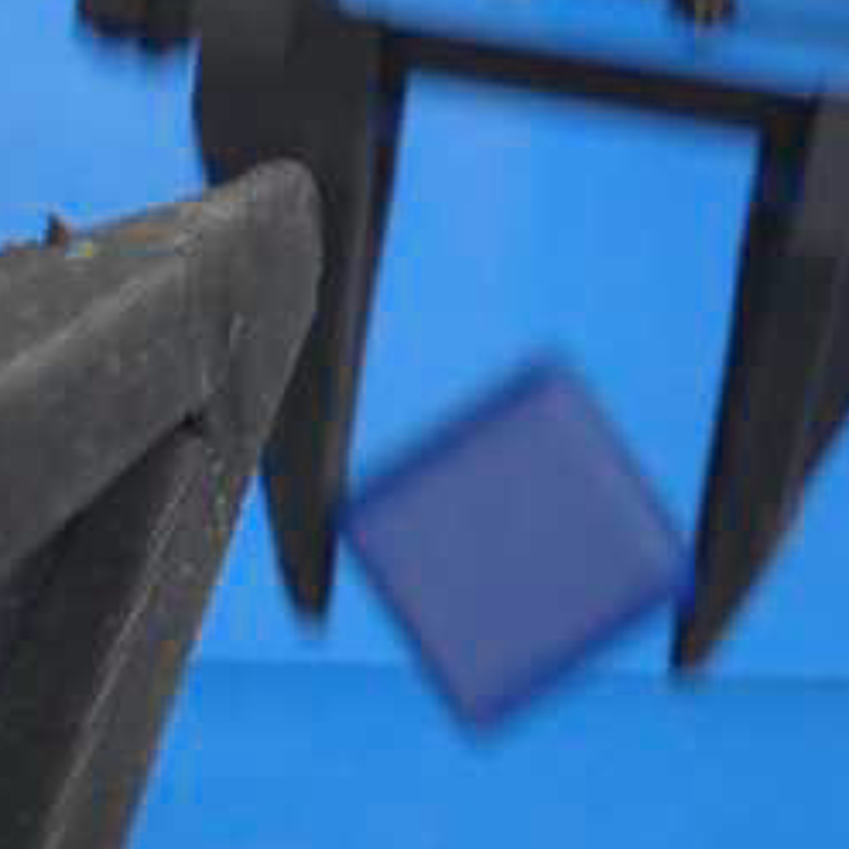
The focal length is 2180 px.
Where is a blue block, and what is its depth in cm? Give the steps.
Location: (515, 542)
Endpoints: (399, 620), (635, 463)
Size in pixels = sqrt((635 - 399)^2 + (620 - 463)^2) = 283 px
Physical size ≈ 3.2 cm
Depth = focal length * physical size / size in pixels = 2180 * 3.2 / 283 = 24.7 cm
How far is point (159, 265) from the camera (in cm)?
13.4
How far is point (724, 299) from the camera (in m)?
0.544
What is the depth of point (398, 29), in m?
0.278
